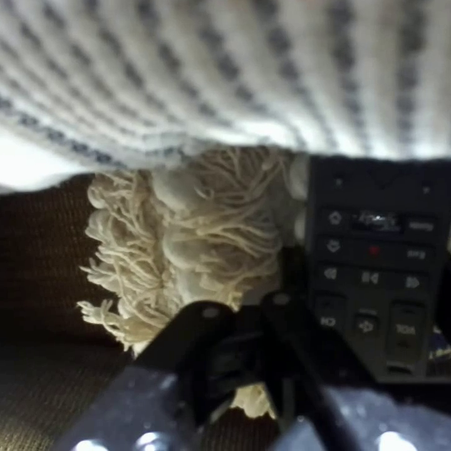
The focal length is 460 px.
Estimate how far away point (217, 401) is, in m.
0.117
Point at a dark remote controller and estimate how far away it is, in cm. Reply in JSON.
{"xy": [378, 217], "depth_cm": 13.6}
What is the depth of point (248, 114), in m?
0.066
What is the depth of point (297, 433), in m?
0.083
